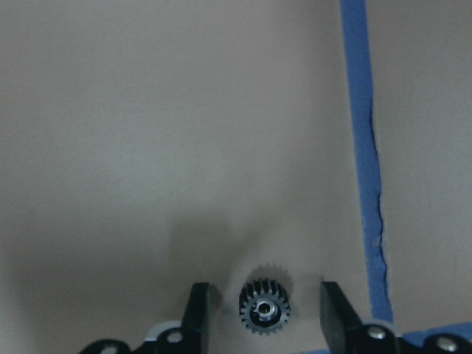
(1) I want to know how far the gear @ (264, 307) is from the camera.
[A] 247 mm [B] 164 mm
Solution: [B] 164 mm
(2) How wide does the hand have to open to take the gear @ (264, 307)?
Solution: 23 mm
